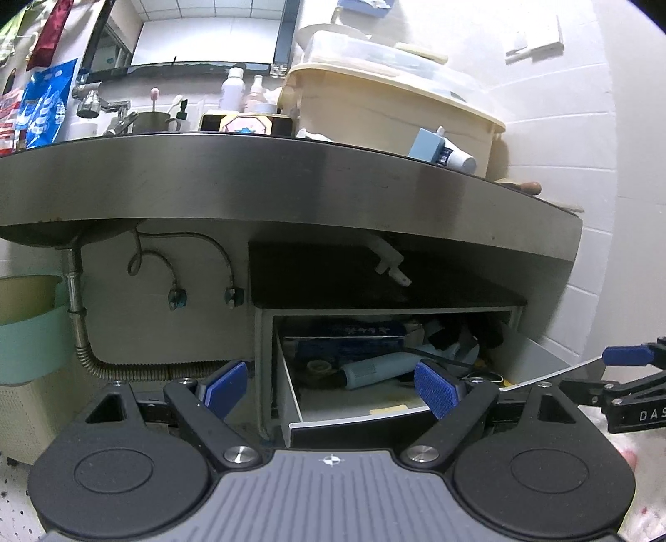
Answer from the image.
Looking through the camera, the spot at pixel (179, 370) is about 606 mm away.
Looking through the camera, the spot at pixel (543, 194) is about 454 mm away.
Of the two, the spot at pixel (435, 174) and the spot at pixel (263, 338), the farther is the spot at pixel (263, 338).
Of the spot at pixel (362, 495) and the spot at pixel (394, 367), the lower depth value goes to the spot at pixel (362, 495).
